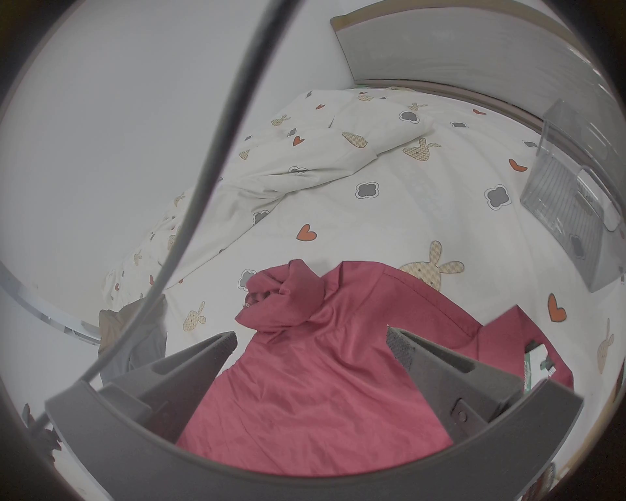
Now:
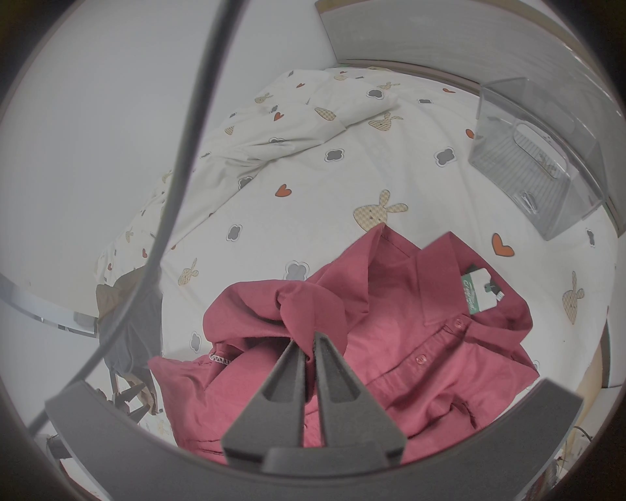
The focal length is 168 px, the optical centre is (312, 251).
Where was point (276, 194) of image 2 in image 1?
[297, 236]
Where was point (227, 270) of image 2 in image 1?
[238, 326]
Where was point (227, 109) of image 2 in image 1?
[242, 132]
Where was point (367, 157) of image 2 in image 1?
[408, 194]
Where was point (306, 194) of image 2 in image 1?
[336, 240]
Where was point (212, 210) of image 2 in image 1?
[223, 246]
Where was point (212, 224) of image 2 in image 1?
[223, 264]
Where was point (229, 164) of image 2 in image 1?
[242, 196]
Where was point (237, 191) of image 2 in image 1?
[251, 227]
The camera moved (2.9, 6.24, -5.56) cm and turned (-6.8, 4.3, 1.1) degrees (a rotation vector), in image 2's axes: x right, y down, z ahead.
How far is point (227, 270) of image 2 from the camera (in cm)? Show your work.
In image 1: (238, 326)
Lens distortion: too large to triangulate
Estimated depth ≈ 32.8 cm
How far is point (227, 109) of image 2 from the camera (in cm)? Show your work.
In image 1: (242, 132)
Lens distortion: too large to triangulate
Estimated depth ≈ 60.7 cm
